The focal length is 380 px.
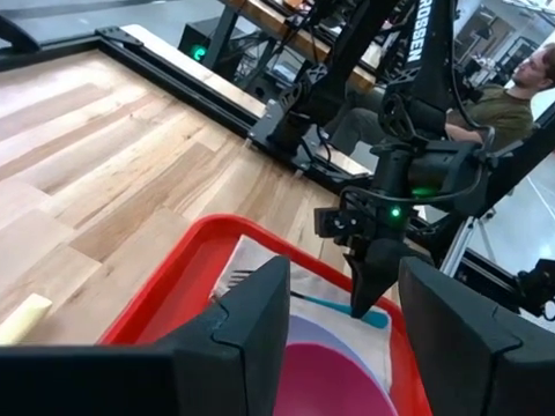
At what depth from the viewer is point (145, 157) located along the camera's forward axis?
1.790 feet

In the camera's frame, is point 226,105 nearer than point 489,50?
Yes

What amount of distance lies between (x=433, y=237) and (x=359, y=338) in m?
0.34

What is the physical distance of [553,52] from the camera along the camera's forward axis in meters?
1.78

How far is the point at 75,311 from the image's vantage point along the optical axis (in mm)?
353

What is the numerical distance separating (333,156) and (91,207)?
51.9 centimetres

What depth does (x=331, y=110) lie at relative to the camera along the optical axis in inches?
25.31

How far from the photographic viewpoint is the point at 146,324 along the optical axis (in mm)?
368

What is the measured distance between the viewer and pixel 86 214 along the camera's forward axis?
0.43 meters

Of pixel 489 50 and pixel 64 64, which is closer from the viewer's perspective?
pixel 64 64

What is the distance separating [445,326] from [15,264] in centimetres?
39.5

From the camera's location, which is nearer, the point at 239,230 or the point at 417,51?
the point at 417,51

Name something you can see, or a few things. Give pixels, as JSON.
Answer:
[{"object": "person", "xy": [522, 97]}, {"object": "tines", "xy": [238, 277]}]

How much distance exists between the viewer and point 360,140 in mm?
1996

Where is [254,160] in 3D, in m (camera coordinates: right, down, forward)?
(-0.038, -0.085, 0.674)

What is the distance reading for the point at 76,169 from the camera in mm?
474

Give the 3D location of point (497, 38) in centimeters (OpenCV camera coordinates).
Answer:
(263.6, -203.2, 421.9)

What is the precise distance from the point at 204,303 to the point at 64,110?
34.0 centimetres
